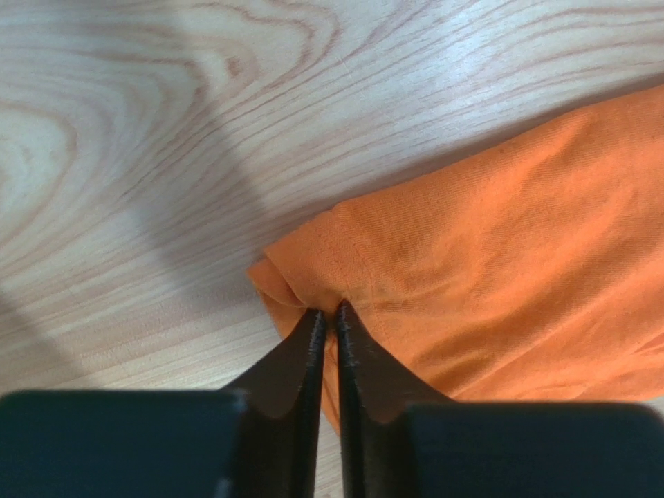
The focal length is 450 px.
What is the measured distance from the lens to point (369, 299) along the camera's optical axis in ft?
0.489

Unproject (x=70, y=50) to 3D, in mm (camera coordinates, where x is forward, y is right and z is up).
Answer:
(103, -60, 45)

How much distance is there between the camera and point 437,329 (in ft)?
0.543

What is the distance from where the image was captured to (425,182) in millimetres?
136

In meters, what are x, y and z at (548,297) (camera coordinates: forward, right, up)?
(0.166, 0.081, -0.018)

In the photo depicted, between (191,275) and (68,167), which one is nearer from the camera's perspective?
(68,167)

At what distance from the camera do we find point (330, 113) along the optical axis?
12.1 centimetres

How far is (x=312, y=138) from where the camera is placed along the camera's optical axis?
0.406ft

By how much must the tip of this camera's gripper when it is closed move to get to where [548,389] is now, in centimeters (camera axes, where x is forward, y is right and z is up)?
(4.6, 9.5, -4.1)

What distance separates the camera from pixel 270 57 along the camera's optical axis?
11.1 cm

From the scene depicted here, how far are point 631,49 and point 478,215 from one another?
6.2 centimetres

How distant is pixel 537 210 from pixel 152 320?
0.433ft

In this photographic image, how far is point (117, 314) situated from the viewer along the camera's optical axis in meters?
0.145

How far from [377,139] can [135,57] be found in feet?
0.211

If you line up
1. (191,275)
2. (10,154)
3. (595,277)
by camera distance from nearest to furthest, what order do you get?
(10,154)
(191,275)
(595,277)

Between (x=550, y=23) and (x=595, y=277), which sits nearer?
(x=550, y=23)

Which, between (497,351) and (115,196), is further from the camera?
(497,351)

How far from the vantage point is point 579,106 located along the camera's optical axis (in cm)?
13.3

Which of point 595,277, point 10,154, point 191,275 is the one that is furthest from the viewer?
point 595,277

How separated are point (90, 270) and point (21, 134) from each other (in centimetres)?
4.2

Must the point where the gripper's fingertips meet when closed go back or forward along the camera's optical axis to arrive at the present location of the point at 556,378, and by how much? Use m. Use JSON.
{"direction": "forward", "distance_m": 0.041}

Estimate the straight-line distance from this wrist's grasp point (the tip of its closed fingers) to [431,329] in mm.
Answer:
42

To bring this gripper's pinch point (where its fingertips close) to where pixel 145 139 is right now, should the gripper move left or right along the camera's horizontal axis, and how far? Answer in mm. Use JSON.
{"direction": "left", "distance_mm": 48}

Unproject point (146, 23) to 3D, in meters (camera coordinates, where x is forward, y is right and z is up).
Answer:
(0.102, -0.042, 0.051)

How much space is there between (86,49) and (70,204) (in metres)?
0.042

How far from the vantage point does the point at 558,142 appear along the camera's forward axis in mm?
135

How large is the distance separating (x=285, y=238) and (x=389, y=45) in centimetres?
6.1
